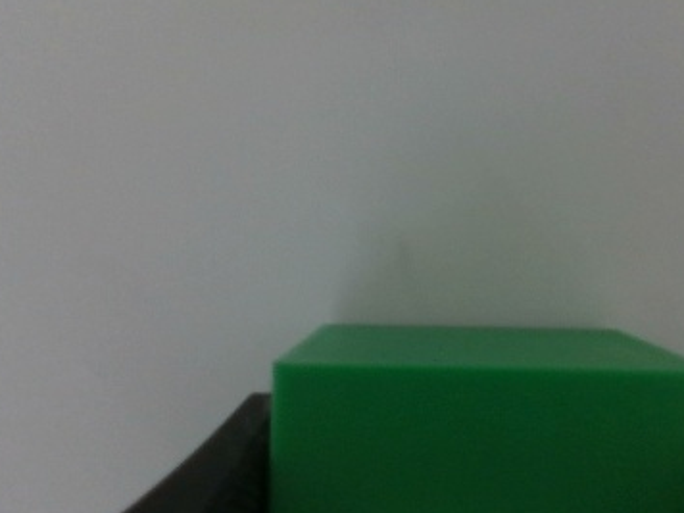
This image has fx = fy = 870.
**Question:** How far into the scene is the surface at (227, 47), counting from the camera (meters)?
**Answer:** around 0.150 m

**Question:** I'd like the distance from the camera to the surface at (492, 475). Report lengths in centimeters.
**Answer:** around 10.2 cm

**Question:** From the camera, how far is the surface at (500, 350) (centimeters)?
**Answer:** around 12.0 cm

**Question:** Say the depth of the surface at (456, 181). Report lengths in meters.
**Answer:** around 0.153 m

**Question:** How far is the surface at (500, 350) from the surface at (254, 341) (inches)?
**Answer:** around 2.1 in

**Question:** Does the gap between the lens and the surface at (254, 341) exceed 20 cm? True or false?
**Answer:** false

